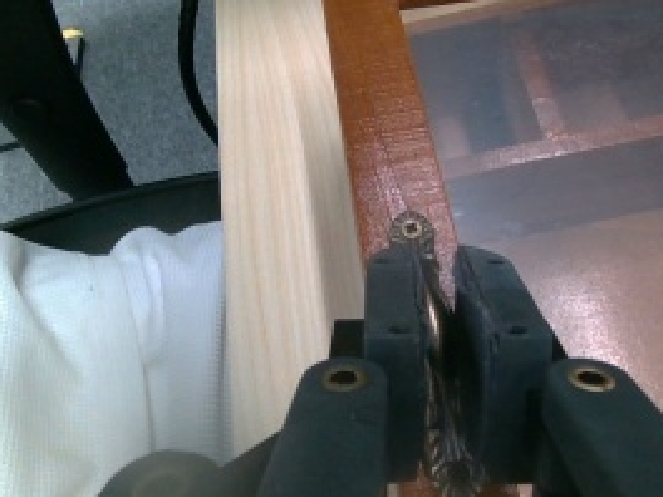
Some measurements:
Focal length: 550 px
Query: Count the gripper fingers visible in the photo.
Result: There are two gripper fingers.
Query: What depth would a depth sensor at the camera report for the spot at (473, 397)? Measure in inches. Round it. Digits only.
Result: 3
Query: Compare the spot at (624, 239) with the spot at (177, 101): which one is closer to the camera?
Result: spot at (624, 239)
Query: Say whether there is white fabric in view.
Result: Yes, there is white fabric in view.
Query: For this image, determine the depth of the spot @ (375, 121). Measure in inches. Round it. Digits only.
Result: 7
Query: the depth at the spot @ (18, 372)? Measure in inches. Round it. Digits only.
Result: 10
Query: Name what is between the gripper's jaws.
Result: An ornate metal handle.
